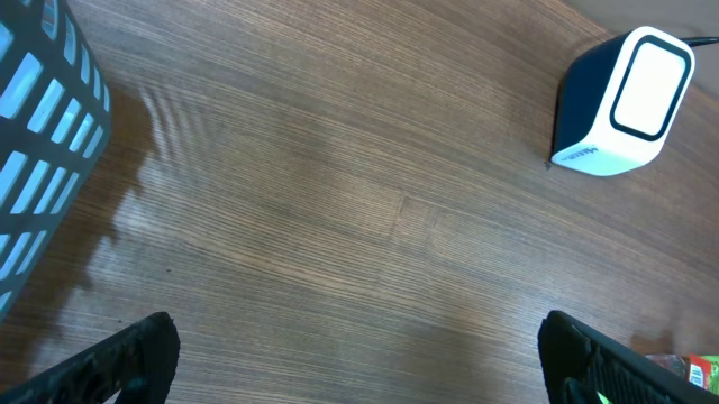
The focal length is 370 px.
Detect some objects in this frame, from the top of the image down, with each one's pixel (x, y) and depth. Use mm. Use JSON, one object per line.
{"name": "white and blue speaker", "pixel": [618, 103], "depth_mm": 330}
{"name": "gray plastic basket", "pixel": [55, 119], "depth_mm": 185}

